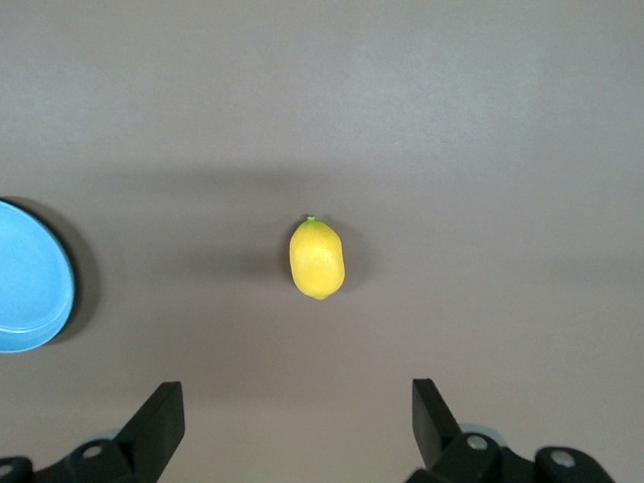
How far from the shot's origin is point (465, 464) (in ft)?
0.312

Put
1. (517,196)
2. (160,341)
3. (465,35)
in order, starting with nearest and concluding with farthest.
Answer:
(465,35) → (517,196) → (160,341)

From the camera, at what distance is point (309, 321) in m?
0.485

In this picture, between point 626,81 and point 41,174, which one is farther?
point 41,174

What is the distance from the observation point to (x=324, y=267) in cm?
39.9

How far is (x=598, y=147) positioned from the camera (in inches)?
16.54

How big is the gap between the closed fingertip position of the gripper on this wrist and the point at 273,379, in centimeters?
36.9

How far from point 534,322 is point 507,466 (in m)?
0.432

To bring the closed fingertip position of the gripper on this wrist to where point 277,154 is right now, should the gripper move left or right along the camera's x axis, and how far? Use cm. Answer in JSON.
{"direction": "left", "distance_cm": 4.2}

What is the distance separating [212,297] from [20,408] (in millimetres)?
329

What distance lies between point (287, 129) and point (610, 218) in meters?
0.379

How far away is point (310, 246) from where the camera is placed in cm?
39.9

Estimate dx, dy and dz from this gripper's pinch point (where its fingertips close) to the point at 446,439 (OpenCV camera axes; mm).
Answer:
(46, -3, -51)

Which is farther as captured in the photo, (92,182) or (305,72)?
(92,182)

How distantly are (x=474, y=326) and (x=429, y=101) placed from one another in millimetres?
272

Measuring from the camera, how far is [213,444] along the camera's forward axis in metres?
0.537

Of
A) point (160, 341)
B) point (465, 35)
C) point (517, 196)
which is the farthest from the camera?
point (160, 341)

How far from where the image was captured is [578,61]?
400mm

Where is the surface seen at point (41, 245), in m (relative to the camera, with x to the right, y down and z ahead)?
(-0.337, 0.002, 0.459)

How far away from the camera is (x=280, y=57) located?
1.348 ft

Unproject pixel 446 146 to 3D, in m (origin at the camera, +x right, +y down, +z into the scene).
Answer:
(0.134, -0.106, 0.426)

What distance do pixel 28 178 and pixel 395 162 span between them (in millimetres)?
428

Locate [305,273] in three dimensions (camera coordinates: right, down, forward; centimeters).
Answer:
(-2.0, 3.1, 40.4)

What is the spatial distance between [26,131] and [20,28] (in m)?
0.106

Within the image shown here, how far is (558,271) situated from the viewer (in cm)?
45.7

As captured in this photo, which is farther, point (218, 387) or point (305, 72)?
point (218, 387)

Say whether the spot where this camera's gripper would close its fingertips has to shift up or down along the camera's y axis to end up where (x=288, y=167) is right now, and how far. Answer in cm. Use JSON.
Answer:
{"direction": "up", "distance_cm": 14.5}
